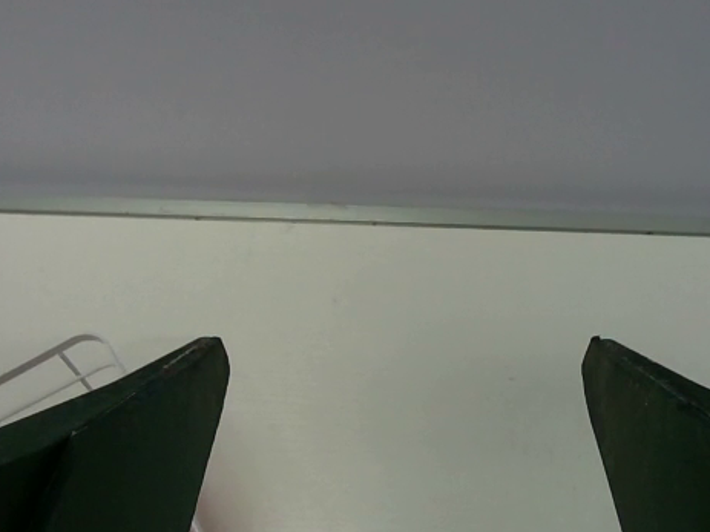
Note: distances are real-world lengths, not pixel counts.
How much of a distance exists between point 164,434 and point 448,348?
450mm

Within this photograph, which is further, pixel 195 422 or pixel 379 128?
pixel 379 128

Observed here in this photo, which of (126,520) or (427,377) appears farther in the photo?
(427,377)

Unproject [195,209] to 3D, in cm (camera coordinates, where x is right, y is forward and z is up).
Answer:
(-16.8, 65.6, 6.0)

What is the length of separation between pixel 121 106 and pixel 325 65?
0.199 meters

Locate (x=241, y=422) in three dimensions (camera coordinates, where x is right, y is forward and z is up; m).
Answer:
(-0.095, 0.520, -0.133)

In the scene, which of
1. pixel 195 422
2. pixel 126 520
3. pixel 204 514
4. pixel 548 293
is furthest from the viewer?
pixel 548 293

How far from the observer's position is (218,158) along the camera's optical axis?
24.40 inches

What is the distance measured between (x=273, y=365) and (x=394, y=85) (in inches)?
10.58

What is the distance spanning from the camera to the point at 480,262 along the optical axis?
597mm

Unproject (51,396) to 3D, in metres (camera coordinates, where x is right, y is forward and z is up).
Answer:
(-0.263, 0.543, -0.114)

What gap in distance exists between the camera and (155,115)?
1.883ft

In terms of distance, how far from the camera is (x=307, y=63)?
510 millimetres

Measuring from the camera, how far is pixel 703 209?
624mm

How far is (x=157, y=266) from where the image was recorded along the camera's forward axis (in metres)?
0.613

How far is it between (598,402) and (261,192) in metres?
0.557

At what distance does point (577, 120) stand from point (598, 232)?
13.9cm

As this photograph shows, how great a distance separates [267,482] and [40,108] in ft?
1.308

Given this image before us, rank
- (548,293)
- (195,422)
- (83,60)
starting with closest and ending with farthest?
(195,422) < (83,60) < (548,293)

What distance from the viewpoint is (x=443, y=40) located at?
0.478m

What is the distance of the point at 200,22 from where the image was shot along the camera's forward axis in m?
0.484

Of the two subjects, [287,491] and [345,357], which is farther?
[345,357]

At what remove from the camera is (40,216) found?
655 millimetres
